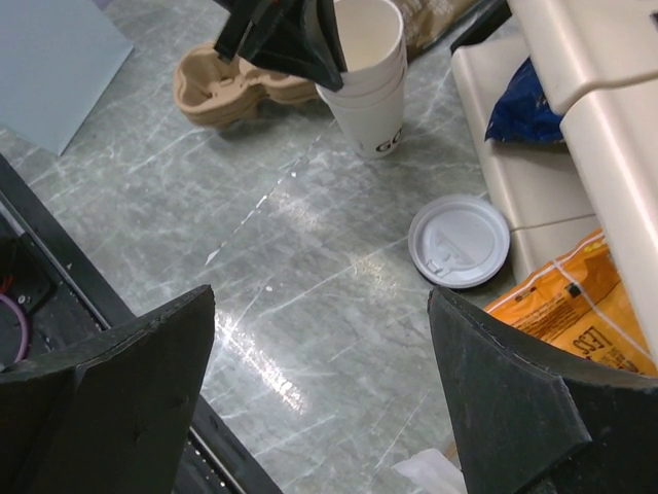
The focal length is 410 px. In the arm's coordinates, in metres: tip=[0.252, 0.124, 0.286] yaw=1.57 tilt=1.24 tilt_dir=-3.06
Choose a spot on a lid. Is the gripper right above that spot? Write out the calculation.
Lid: pixel (458, 234)
Spot straight below the gripper: (399, 356)
Gap right in the picture ≈ 0.066 m
Gap up in the picture ≈ 0.112 m
Picture right, in the arm's axes = (cos(yaw), sin(yaw)) = (cos(1.57), sin(1.57)) = (0.001, 1.000)
Picture up, in the arm's axes = (-sin(yaw), cos(yaw)) = (-1.000, 0.001)
Move = gap right · picture right + gap up · picture up = 0.066 · (0.001, 1.000) + 0.112 · (-1.000, 0.001) = (-0.112, 0.066) m
Target = tip + move = (0.252, 0.124) + (-0.112, 0.066) = (0.140, 0.190) m
Length of the move = √((-0.112)² + 0.066²) = 0.130 m
Lined up (within 0.02 m)? 0.130 ≥ 0.02, so no
